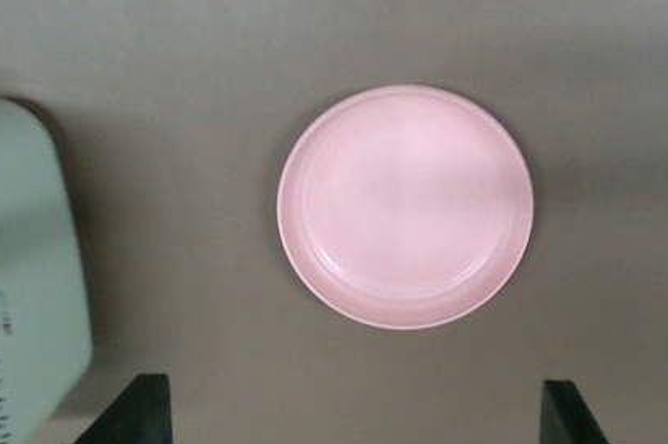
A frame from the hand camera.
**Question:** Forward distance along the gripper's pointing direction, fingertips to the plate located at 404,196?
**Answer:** 0.34 metres or so.

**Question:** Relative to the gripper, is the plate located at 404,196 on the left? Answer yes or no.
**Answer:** no

